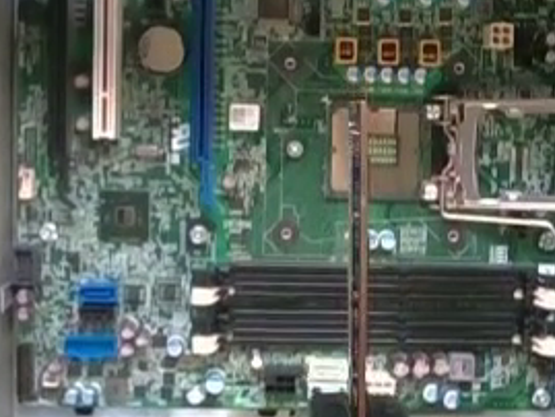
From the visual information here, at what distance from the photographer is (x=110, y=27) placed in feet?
1.120

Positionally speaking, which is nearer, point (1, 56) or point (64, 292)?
point (1, 56)

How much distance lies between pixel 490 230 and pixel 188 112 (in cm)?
14.4

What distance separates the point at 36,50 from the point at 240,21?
0.295 feet

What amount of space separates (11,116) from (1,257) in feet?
0.202

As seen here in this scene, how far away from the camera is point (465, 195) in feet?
1.163

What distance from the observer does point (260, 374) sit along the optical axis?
14.60 inches

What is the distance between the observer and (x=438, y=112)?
35.8 centimetres

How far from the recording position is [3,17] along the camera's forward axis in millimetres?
346

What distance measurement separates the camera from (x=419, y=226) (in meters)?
0.365

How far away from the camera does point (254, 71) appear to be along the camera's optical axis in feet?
1.173

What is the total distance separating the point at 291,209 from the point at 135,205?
0.227ft

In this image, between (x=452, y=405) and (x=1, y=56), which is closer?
(x=1, y=56)

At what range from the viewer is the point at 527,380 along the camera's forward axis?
37.5cm

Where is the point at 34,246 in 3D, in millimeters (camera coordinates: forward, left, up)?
(361, 106, -16)

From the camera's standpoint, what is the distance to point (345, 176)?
1.175ft

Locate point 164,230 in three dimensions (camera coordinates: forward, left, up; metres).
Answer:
(0.365, 0.050, -0.009)

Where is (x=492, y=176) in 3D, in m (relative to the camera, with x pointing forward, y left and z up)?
(0.362, -0.096, 0.014)

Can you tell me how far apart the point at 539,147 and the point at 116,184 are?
0.189 m

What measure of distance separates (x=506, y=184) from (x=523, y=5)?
80mm
